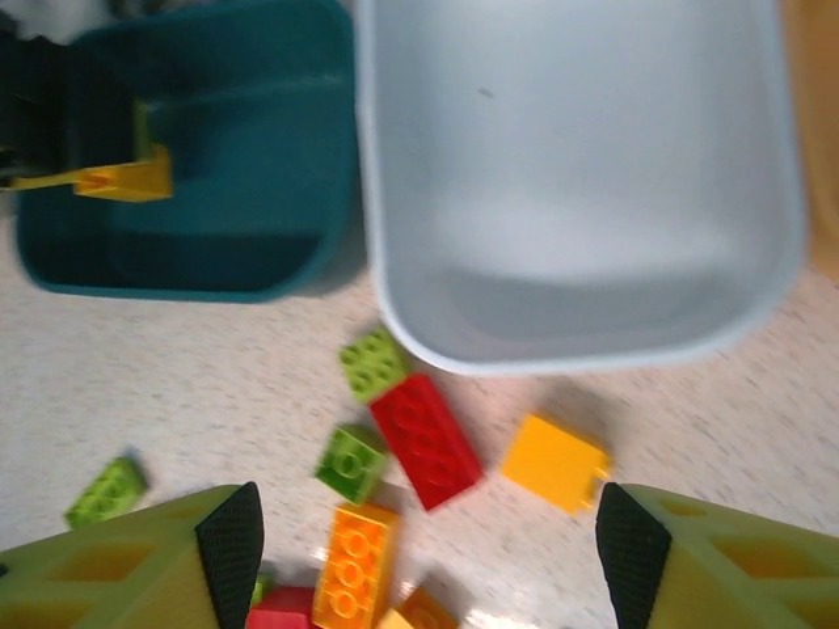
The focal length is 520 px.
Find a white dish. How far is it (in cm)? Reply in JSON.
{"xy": [584, 180], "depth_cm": 26.1}
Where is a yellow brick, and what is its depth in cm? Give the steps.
Pixel: (552, 461)
Endpoints: (512, 443), (595, 485)
Span in pixels = √((595 − 512)² + (485 − 443)²) = 93 px
Physical span ≈ 4.0 cm
Depth = focal length × physical span / span in pixels = 520 × 4.0 / 93 = 22.4 cm
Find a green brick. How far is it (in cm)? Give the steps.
Pixel: (350, 468)
Endpoints: (340, 492), (368, 429)
Span in pixels = √((368 − 340)² + (492 − 429)²) = 69 px
Physical span ≈ 3.6 cm
Depth = focal length × physical span / span in pixels = 520 × 3.6 / 69 = 27.1 cm
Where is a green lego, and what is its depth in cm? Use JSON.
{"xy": [118, 490], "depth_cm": 34.4}
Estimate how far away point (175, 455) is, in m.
0.34
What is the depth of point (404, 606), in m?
0.25
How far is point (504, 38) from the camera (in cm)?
28.4
